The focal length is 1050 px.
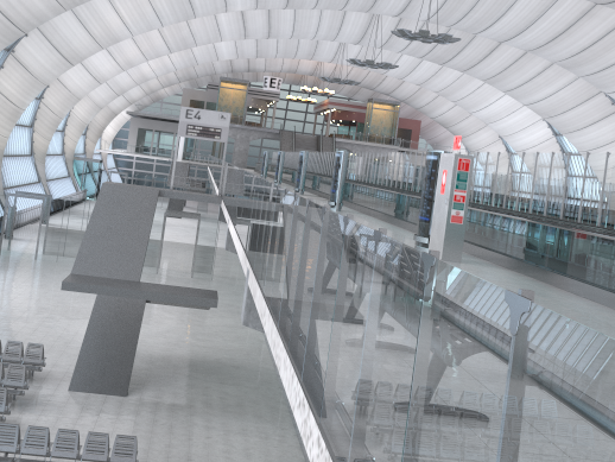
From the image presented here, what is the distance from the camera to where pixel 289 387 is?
7.10 m

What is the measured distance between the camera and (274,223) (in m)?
9.90

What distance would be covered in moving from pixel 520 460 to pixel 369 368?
190 cm

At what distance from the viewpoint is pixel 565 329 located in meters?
2.12

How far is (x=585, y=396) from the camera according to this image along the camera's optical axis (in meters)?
1.98

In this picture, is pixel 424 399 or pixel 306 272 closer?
pixel 424 399

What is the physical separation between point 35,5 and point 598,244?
120ft

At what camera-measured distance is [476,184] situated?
2672cm

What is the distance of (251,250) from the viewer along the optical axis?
518 inches

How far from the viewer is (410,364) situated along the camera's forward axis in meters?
3.48

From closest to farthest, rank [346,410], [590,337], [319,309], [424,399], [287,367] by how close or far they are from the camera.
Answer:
[590,337]
[424,399]
[346,410]
[319,309]
[287,367]

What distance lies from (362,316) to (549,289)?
11.0 meters

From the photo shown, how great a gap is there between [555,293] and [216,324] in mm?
25980

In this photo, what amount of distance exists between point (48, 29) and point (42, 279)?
21796mm

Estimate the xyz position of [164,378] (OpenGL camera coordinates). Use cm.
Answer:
(-390, -400, -2924)

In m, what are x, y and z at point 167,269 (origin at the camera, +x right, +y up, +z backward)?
(-7.23, -1.94, -55.06)

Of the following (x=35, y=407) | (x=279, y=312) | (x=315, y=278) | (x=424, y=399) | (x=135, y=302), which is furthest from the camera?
(x=135, y=302)

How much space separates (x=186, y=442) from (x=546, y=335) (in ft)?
71.1

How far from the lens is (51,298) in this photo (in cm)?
4037

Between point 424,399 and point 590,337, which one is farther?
point 424,399

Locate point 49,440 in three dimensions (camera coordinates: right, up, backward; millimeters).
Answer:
(-4783, -3851, -19968)

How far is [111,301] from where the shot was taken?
30914 millimetres

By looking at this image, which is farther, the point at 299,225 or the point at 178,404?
the point at 178,404
